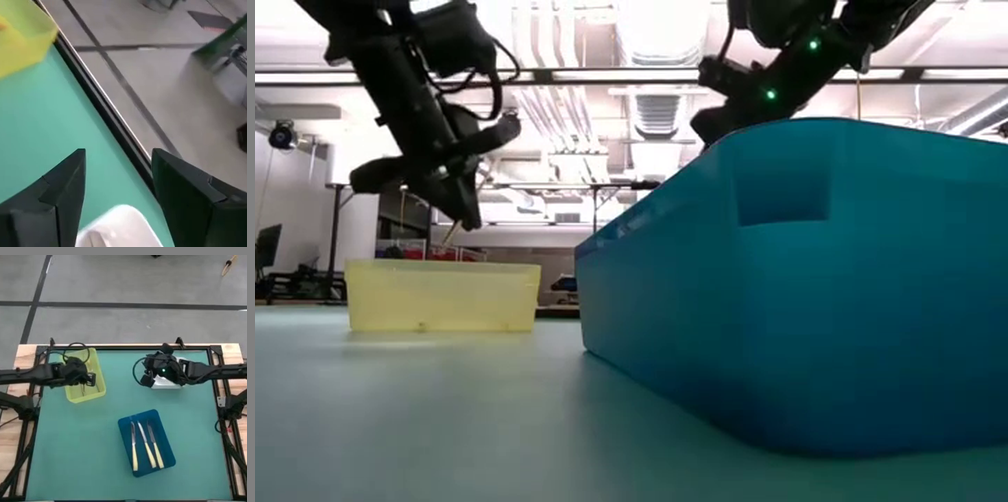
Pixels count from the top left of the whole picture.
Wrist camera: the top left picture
Measured at the fingertips, my distance to the white tray at (114, 230) is 4.9 inches.
